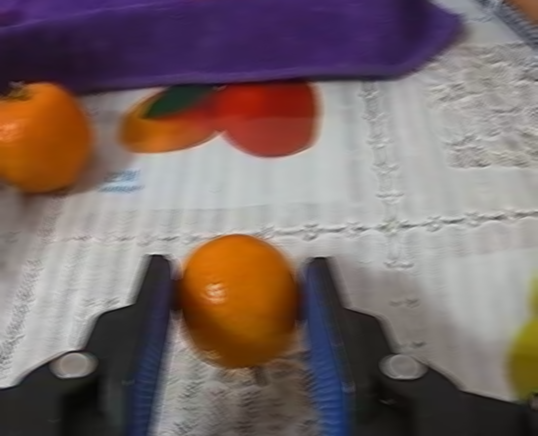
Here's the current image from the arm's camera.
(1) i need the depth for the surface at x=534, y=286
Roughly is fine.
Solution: about 14 centimeters
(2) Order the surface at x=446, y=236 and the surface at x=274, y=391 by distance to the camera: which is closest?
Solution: the surface at x=274, y=391
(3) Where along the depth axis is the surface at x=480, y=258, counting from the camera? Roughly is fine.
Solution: about 15 centimeters
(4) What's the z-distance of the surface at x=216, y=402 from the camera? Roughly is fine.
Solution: about 13 centimeters
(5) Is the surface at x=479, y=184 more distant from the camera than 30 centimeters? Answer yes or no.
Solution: no
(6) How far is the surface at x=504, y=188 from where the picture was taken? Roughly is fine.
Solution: about 16 centimeters
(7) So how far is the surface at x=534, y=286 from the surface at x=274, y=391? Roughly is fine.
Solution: about 8 centimeters
